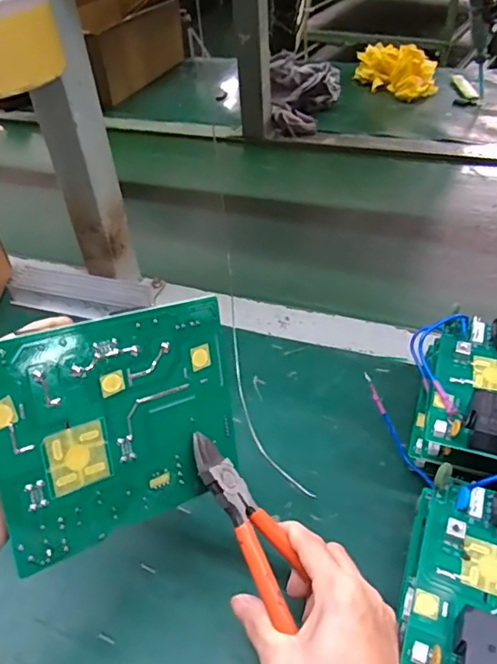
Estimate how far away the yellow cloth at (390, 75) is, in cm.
99.9
